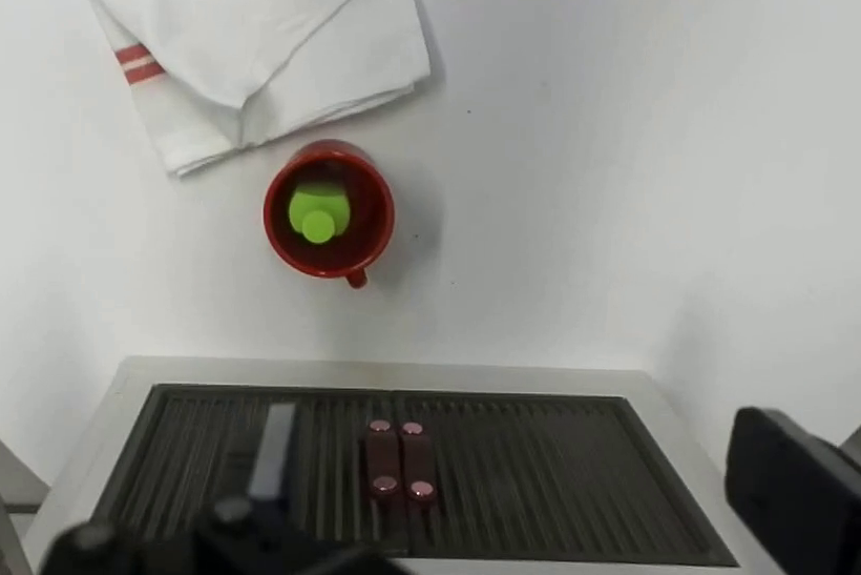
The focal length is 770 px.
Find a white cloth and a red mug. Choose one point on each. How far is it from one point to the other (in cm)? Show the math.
White cloth: at (359, 64), depth ~ 56.0 cm
Red mug: at (331, 159), depth ~ 53.9 cm
Offset in the image plane ~ 7.6 cm
Depth offset = 56.0 - 53.9 = 2.1 cm
Total distance = sqrt(offset in the image plane**2 + depth offset**2) = sqrt(7.6**2 + 2.1**2) = 7.9 cm
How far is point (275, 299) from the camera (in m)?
0.645
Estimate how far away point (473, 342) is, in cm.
66.2
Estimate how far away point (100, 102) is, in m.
0.580
